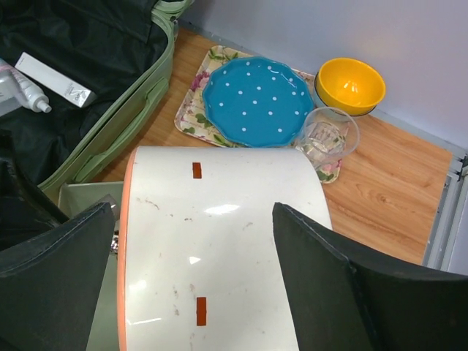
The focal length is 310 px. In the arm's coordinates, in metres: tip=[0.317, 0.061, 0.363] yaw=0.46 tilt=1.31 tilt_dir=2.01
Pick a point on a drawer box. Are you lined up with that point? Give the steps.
Drawer box: pixel (216, 219)
Going straight down, the gripper lands at: (180, 251)
Error right in the image ≈ 0.029 m
Error up in the image ≈ 0.025 m
Image right, in the arm's axes = (cos(yaw), sin(yaw)) = (cos(0.46), sin(0.46)) = (0.896, 0.444)
Image up, in the arm's axes = (-sin(yaw), cos(yaw)) = (-0.444, 0.896)
Move = error right × image right + error up × image up = 0.029 × (0.896, 0.444) + 0.025 × (-0.444, 0.896) = (0.015, 0.035) m
Target = tip + move = (0.317, 0.061) + (0.015, 0.035) = (0.332, 0.096) m
Length of the move = √(0.015² + 0.035²) = 0.038 m
Lined up (within 0.02 m)? 0.038 ≥ 0.02, so no
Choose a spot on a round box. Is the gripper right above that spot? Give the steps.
Round box: pixel (216, 242)
Going straight down, the gripper lands at: (180, 251)
Error right in the image ≈ 0.028 m
Error up in the image ≈ 0.007 m
Image right, in the arm's axes = (cos(yaw), sin(yaw)) = (cos(0.46), sin(0.46)) = (0.896, 0.444)
Image up, in the arm's axes = (-sin(yaw), cos(yaw)) = (-0.444, 0.896)
Move = error right × image right + error up × image up = 0.028 × (0.896, 0.444) + 0.007 × (-0.444, 0.896) = (0.022, 0.019) m
Target = tip + move = (0.317, 0.061) + (0.022, 0.019) = (0.339, 0.080) m
Length of the move = √(0.022² + 0.019²) = 0.029 m
Lined up (within 0.02 m)? 0.029 ≥ 0.02, so no
